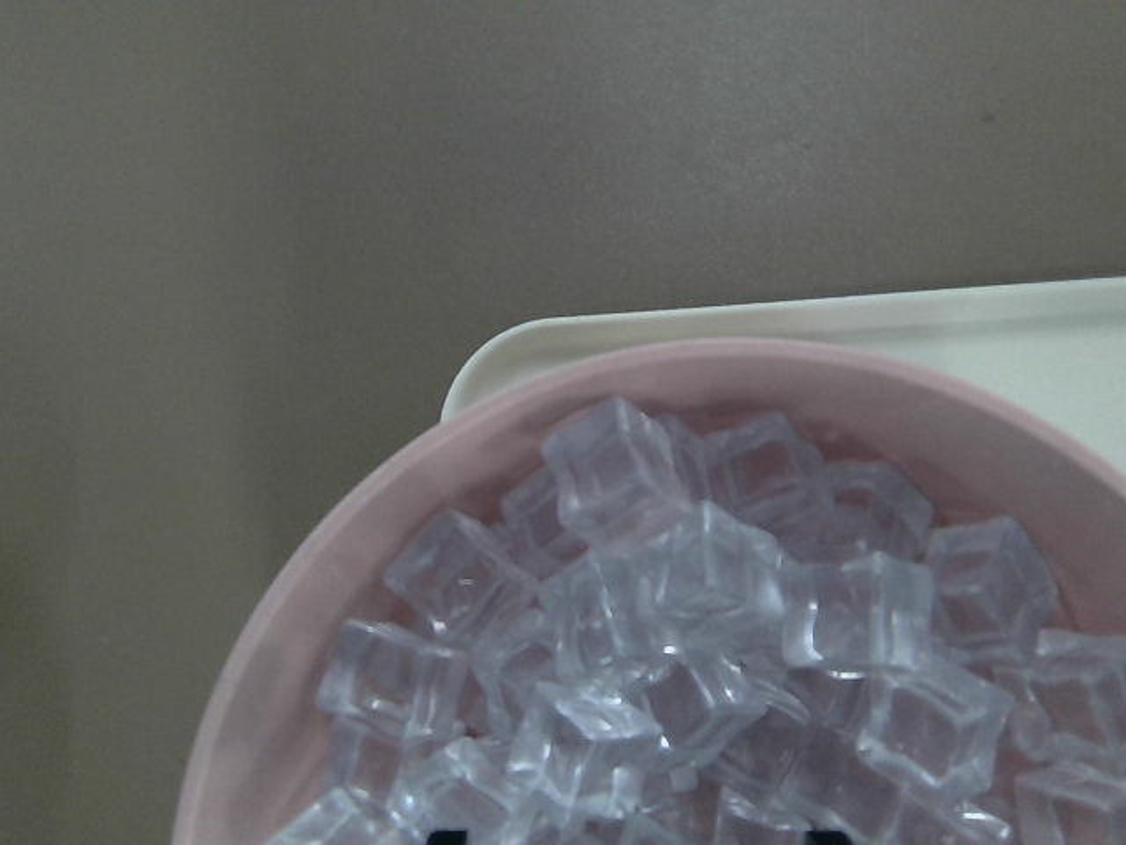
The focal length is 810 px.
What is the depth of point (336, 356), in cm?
25.9
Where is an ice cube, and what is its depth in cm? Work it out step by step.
Pixel: (994, 588)
Opposite edges: (985, 521), (1003, 661)
Size in pixels = sqrt((1003 - 985)^2 + (661 - 521)^2) = 141 px
True size ≈ 2.8 cm
Distance from the camera = focal length * true size / size in pixels = 810 * 2.8 / 141 = 16.1 cm
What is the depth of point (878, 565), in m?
0.164
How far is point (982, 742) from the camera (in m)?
0.167
